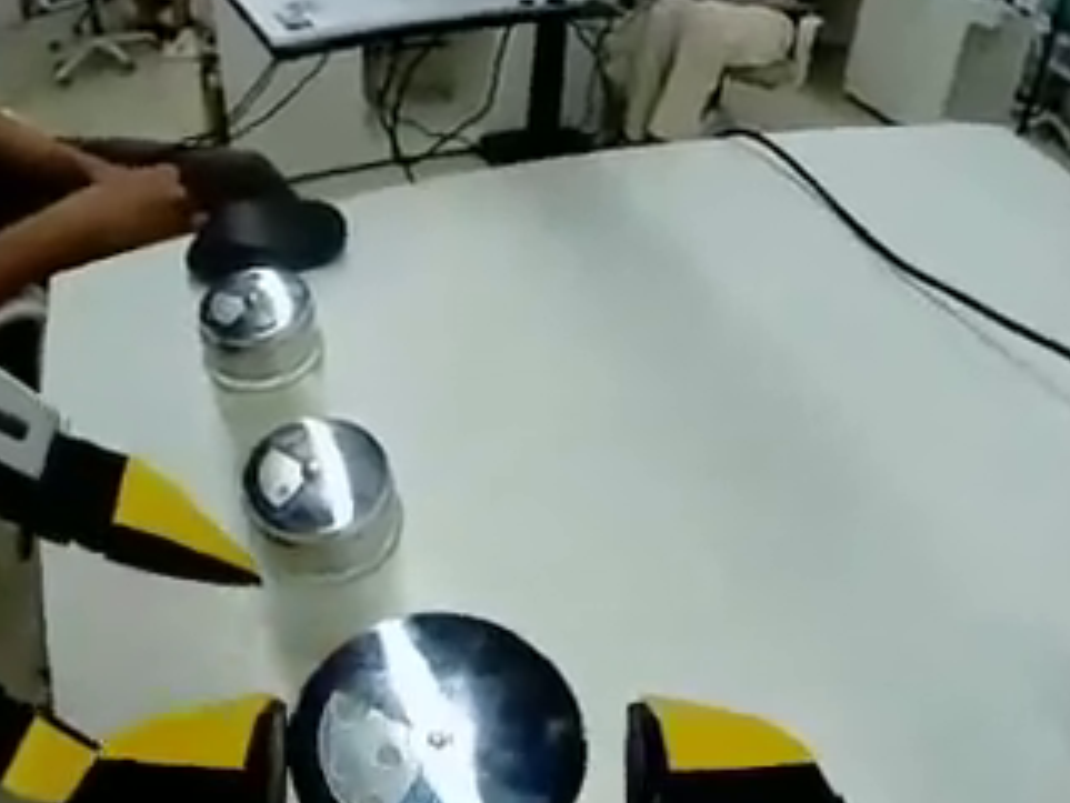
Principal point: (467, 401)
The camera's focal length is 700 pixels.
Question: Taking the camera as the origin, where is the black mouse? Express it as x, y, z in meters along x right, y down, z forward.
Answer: (-0.096, -0.095, 0.414)

